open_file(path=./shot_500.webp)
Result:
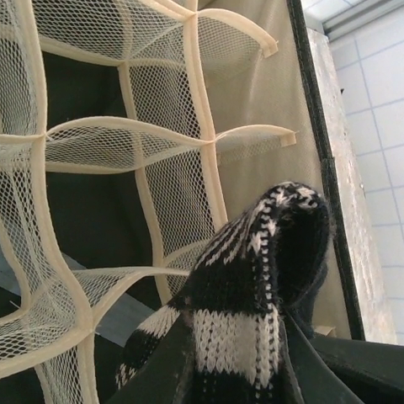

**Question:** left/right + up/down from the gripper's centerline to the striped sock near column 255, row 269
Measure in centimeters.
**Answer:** 0.4 centimeters right / 3.1 centimeters up

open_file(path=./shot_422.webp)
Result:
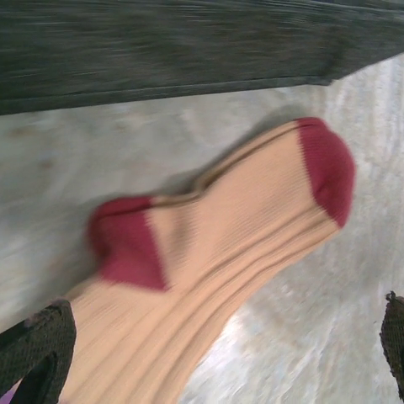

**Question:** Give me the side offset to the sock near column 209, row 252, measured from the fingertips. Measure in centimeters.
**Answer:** 1.0 centimeters left

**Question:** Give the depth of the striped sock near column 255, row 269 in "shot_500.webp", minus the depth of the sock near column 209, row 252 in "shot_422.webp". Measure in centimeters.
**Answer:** -11.7 centimeters

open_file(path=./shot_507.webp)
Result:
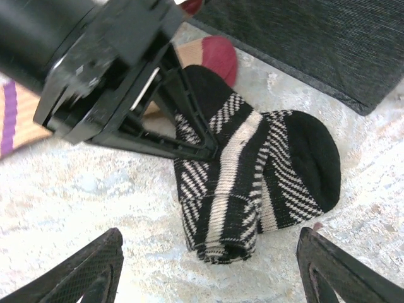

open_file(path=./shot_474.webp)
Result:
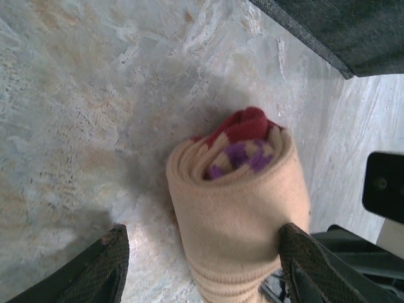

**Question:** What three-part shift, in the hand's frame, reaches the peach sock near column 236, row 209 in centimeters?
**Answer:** 1.2 centimeters right / 1.3 centimeters up / 0.1 centimeters forward

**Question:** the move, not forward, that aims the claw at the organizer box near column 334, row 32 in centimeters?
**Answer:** 8.6 centimeters right / 6.9 centimeters up

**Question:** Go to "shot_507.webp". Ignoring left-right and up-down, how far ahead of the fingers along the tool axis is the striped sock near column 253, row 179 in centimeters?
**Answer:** 5.6 centimeters

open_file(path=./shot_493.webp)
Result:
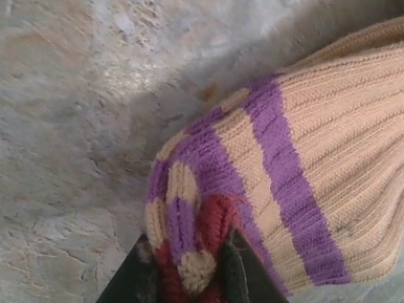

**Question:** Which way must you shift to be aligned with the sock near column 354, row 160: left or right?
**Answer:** right

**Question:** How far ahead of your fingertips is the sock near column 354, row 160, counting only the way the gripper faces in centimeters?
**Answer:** 4.0 centimeters

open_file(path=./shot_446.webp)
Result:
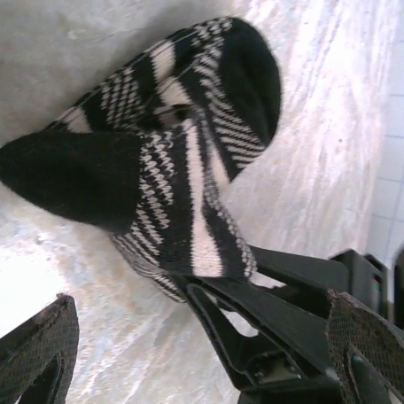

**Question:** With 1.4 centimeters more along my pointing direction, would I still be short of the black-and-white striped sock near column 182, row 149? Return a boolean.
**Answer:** true

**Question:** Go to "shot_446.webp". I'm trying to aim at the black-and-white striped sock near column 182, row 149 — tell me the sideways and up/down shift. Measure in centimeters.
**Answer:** 0.6 centimeters left / 3.8 centimeters up

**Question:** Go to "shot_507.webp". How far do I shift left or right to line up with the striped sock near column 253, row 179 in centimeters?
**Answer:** 2.7 centimeters right

